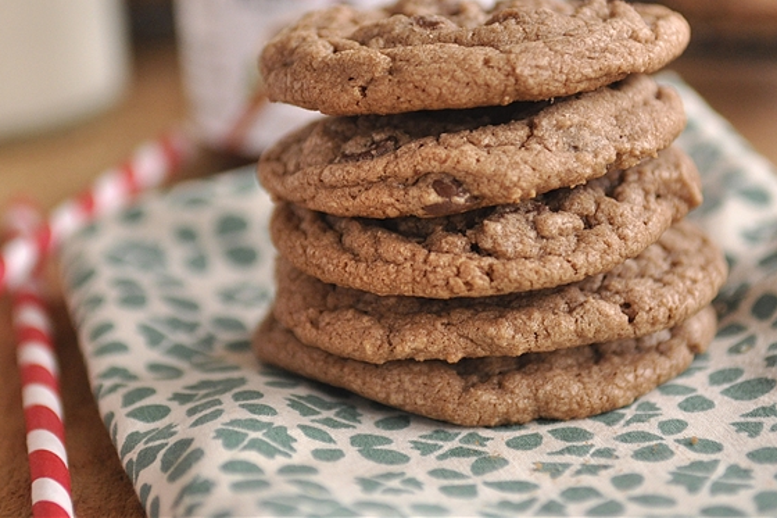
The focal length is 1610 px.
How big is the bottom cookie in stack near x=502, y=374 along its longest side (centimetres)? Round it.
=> End to end, the bottom cookie in stack near x=502, y=374 spans about 8 cm.
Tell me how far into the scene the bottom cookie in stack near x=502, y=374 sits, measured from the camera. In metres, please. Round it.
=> Looking through the camera, the bottom cookie in stack near x=502, y=374 is about 0.27 m away.
